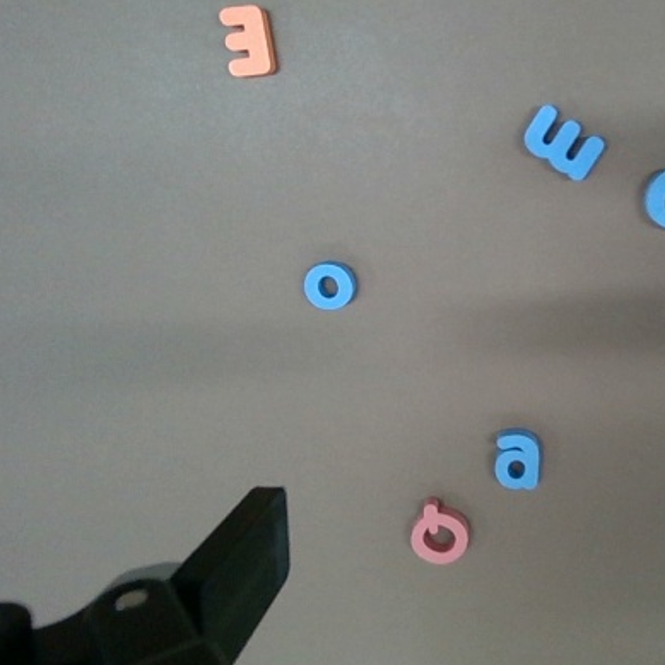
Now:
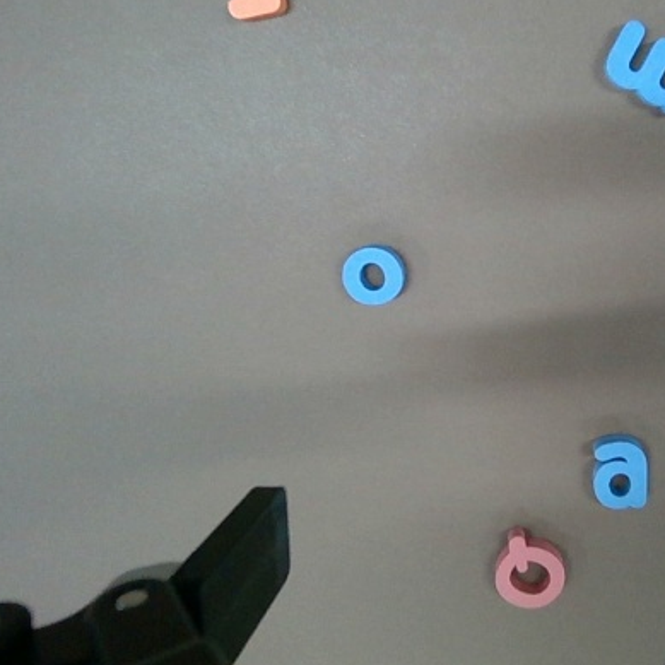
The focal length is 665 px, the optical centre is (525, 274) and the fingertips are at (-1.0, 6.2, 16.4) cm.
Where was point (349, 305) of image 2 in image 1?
[308, 308]
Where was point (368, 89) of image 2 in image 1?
[335, 138]
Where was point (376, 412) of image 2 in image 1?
[324, 395]
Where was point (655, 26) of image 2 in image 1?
[565, 110]
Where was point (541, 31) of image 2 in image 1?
[475, 105]
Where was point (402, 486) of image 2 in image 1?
[340, 456]
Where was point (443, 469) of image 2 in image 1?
[374, 445]
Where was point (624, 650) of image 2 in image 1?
[514, 605]
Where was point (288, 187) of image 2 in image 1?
[266, 209]
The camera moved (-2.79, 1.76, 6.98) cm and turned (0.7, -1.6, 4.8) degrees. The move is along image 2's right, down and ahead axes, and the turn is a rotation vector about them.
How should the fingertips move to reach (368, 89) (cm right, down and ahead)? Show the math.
Same point in image 1: (335, 138)
Lens distortion: small
With the camera's turn undone = (335, 138) rotated by (-0.7, 1.6, -4.8) degrees = (345, 163)
Shift in y = 163 - 89 = 74 px
Pixels from centre = 163 - 274 = -111 px
Depth = (focal length * move down - pixels from centre * move ahead) / shift = (665 * 1.76 - (-111) * 6.98) / 74 = (1170.4 - (-774.78)) / 74 = 1945.18 / 74 = 26.3 cm
Right of the camera = (x - centre x) * depth / focal length = (368 - 525) * 26.3 / 665 = -6.2 cm
Down from the camera = (y - centre y) * depth / focal length = (89 - 274) * 26.3 / 665 = -7.3 cm
Offset = (right, down, depth) - fingertips = (-6.2, -7.3, 26.3) - (-1.0, 6.2, 16.4) = (-5.2, -13.5, 9.9) cm
Would closing now pinch that exact spot? no
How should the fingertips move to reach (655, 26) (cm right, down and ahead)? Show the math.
Same point in image 1: (565, 110)
Lens distortion: small
With the camera's turn undone = (565, 110) rotated by (-0.7, 1.6, -4.8) degrees = (570, 115)
Shift in y = 115 - 26 = 89 px
Pixels from centre = 115 - 274 = -159 px
Depth = (focal length * move down - pixels from centre * move ahead) / shift = (665 * 1.76 - (-159) * 6.98) / 89 = (1170.4 - (-1109.82)) / 89 = 2280.22 / 89 = 25.6 cm
Right of the camera = (x - centre x) * depth / focal length = (655 - 525) * 25.6 / 665 = 5.0 cm
Down from the camera = (y - centre y) * depth / focal length = (26 - 274) * 25.6 / 665 = -9.5 cm
Offset = (right, down, depth) - fingertips = (5.0, -9.5, 25.6) - (-1.0, 6.2, 16.4) = (6.0, -15.7, 9.2) cm
Would closing now pinch that exact spot? no
